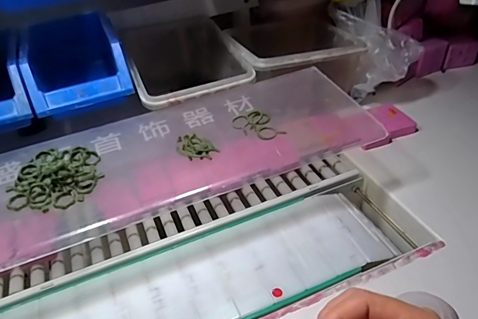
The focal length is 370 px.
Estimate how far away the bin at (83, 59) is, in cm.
52.9
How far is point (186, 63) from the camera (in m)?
0.541
